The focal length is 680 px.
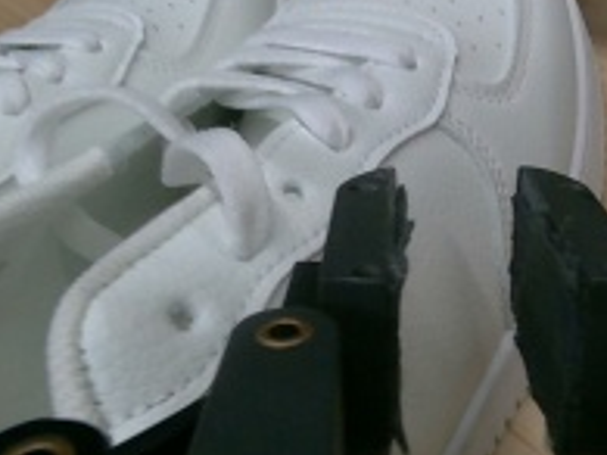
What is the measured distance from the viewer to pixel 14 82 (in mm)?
183

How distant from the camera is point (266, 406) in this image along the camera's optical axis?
0.063 m

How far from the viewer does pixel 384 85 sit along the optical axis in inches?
5.88

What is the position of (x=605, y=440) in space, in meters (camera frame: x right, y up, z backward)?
(0.036, -0.025, -0.077)

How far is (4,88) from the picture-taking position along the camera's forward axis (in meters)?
0.181

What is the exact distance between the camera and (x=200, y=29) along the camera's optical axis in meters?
0.209

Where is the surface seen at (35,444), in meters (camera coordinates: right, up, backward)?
(-0.023, -0.019, -0.065)

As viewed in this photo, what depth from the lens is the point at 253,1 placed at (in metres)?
0.217

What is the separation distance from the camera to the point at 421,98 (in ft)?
0.480

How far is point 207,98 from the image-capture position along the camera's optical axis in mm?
158

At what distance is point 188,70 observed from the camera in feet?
0.678

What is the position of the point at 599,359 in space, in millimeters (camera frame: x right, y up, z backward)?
(34, -15, -74)
